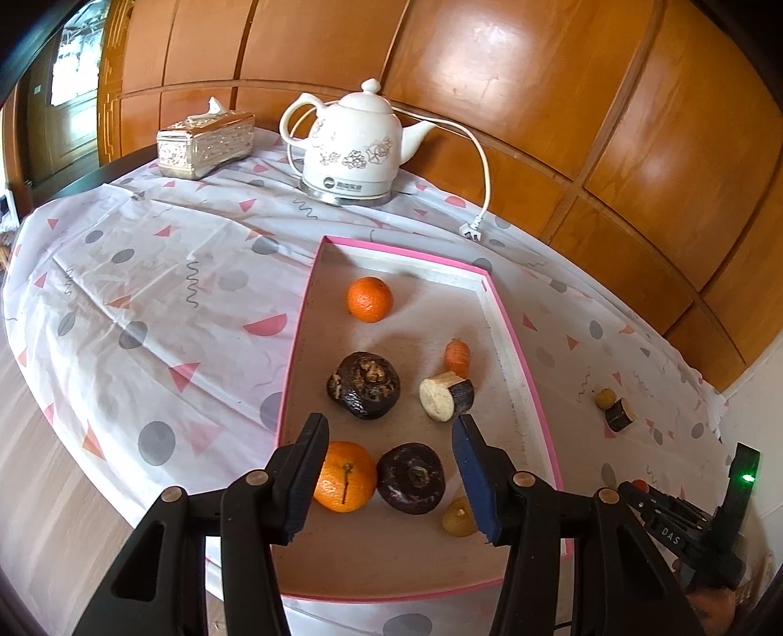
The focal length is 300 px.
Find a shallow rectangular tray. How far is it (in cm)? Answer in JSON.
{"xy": [373, 553], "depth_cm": 14.4}
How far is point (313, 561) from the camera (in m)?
0.131
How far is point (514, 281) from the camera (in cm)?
37.5
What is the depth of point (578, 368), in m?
0.327
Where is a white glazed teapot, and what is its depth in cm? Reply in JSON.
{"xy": [357, 144], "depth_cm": 34.3}
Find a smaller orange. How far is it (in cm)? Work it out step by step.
Position in the image: (368, 299)
Edges: (352, 282), (385, 316)
Apparent size = √((385 − 352)² + (316 − 282)²) = 47 px
True size ≈ 3.9 cm
Depth = focal length × true size ÷ apparent size = 300 × 3.9 ÷ 47 = 24.9 cm
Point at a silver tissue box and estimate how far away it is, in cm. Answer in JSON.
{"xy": [196, 144], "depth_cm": 33.6}
